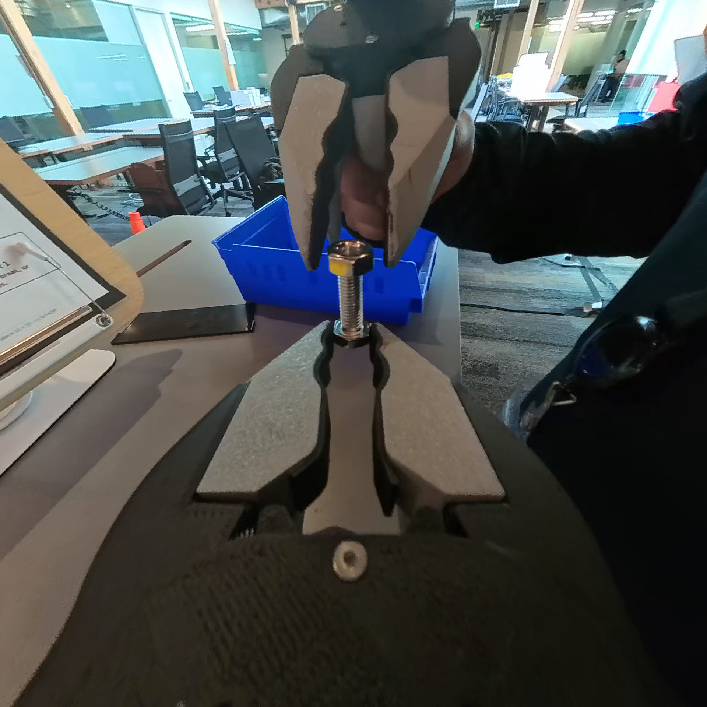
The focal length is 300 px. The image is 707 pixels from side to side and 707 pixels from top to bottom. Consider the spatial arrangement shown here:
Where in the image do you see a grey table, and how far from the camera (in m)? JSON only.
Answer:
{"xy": [199, 267], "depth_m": 0.579}

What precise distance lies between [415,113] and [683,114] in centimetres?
26.8

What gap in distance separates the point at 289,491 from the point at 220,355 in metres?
0.364

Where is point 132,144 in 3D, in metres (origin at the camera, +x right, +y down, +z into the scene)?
(-2.543, -2.395, 3.406)

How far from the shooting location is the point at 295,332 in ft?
1.381

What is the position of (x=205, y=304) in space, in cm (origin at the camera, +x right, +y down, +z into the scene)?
(-24.1, -7.9, 48.3)

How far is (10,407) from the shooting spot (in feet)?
1.086

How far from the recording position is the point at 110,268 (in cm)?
33.4

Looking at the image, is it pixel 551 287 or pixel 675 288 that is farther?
pixel 551 287

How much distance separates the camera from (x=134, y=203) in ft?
13.140

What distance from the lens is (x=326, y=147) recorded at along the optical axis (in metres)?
0.122

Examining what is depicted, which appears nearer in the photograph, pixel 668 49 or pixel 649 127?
pixel 649 127

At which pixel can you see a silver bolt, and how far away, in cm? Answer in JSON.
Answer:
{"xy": [350, 302], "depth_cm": 12.1}

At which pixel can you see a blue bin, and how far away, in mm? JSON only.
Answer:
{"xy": [267, 264], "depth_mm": 405}

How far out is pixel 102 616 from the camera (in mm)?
47

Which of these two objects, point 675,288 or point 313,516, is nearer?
point 675,288

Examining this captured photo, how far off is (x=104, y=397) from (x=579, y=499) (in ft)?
1.545

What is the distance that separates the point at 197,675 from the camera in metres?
0.039

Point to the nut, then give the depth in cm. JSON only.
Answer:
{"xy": [350, 260], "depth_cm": 10.6}

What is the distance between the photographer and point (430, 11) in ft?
0.450

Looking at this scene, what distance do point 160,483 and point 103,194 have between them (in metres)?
6.057
